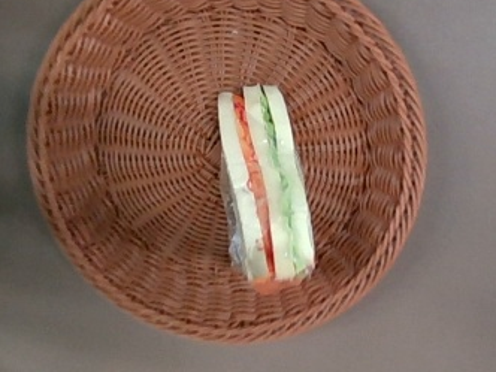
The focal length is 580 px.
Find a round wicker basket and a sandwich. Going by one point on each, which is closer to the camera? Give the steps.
Round wicker basket: pixel (196, 23), depth ≈ 43.8 cm
Sandwich: pixel (266, 200), depth ≈ 38.4 cm
Comparison: 38.4 < 43.8
Closer: sandwich
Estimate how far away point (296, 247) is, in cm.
37.5
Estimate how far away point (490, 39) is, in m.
0.436
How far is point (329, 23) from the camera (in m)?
0.405
